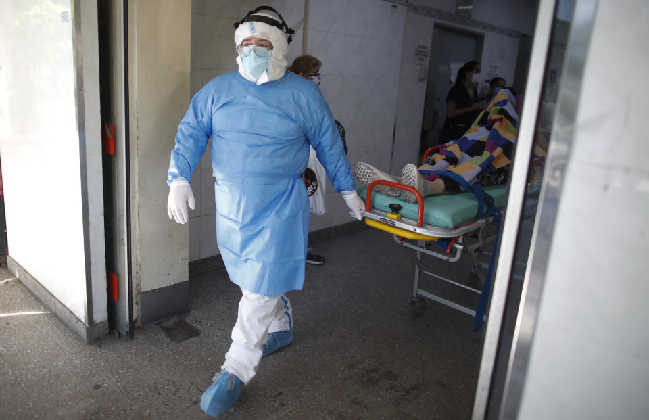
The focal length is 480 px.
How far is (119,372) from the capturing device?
7.75 feet

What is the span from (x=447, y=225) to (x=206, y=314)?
1593mm

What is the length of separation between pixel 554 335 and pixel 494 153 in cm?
204

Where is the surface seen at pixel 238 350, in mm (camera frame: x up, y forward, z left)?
(-643, 2211, 393)

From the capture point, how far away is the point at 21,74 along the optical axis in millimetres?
2705

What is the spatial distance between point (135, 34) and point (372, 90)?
8.79 ft

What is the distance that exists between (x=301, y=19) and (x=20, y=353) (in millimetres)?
2988

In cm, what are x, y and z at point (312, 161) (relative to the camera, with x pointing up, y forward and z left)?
(32, 318, 8)

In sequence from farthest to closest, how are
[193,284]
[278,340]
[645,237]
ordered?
[193,284]
[278,340]
[645,237]

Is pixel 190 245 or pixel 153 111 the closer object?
pixel 153 111

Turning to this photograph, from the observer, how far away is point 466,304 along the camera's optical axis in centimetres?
343

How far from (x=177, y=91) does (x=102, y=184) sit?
63 cm

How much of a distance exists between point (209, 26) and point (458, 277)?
2.66m

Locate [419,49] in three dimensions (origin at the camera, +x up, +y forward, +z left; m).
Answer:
(1.68, 5.04, -1.00)

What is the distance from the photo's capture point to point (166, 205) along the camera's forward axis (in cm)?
272

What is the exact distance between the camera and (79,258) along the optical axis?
2.53 meters

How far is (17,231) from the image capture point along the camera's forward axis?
3.13m

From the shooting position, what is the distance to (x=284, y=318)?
2672 mm

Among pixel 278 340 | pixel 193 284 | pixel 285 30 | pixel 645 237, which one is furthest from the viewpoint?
pixel 193 284

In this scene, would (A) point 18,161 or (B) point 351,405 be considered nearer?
(B) point 351,405

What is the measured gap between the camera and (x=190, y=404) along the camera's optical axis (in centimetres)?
217

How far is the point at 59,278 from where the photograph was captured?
275cm
